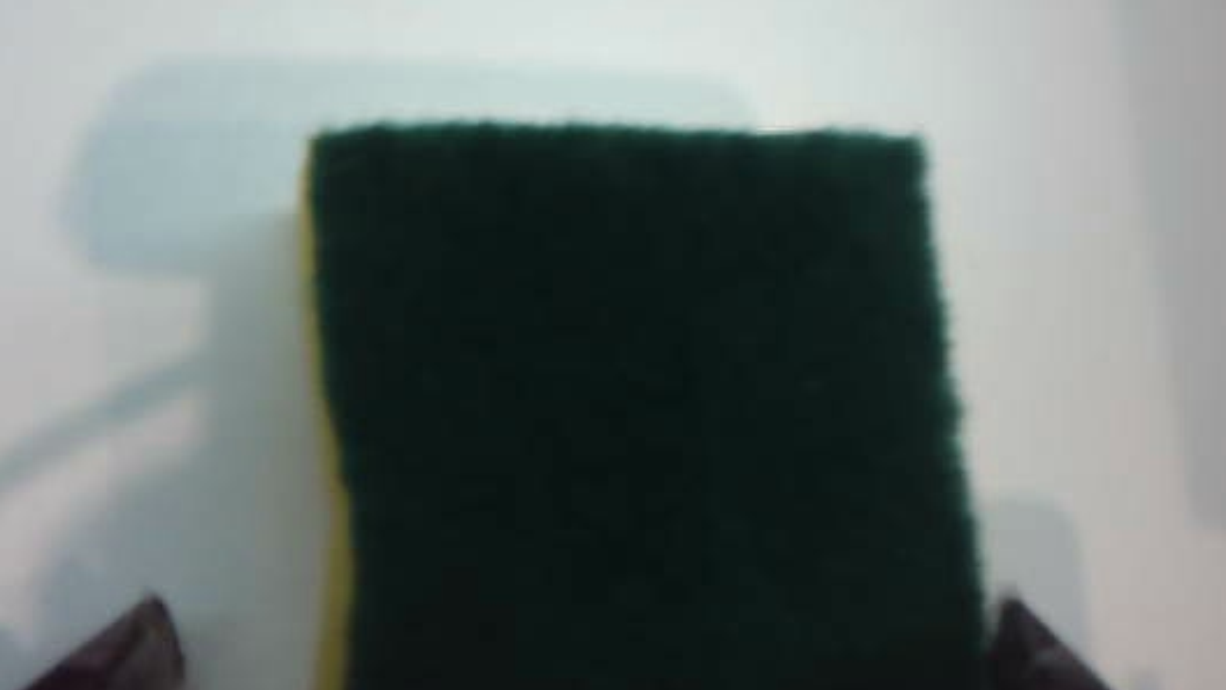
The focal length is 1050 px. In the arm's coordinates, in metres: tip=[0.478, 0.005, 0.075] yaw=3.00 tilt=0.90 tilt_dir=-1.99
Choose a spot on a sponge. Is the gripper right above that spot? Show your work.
Sponge: pixel (642, 393)
Going straight down, the gripper lands at: (561, 635)
Error right in the image ≈ 0.007 m
Error up in the image ≈ 0.023 m
Image right, in the arm's axes = (cos(yaw), sin(yaw)) = (cos(3.00), sin(3.00)) = (-0.990, 0.141)
Image up, in the arm's axes = (-sin(yaw), cos(yaw)) = (-0.141, -0.990)
Move = error right · image right + error up · image up = 0.007 · (-0.990, 0.141) + 0.023 · (-0.141, -0.990) = (-0.010, -0.022) m
New position = tip + move = (0.478, 0.005) + (-0.010, -0.022) = (0.468, -0.017) m
Distance to move = √((-0.010)² + (-0.022)²) = 0.024 m
Lined up (within 0.02 m)? 0.024 ≥ 0.02, so no
